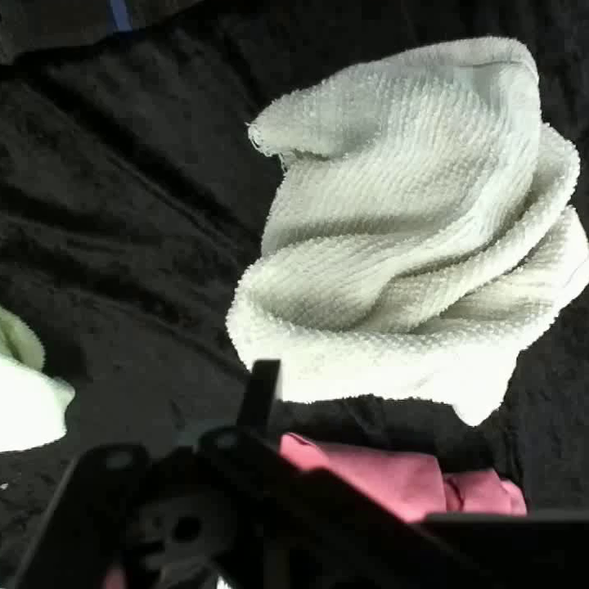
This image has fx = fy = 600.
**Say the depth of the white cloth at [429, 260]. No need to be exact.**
I'd estimate 30 centimeters.

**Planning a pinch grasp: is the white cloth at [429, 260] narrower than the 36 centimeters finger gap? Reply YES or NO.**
YES

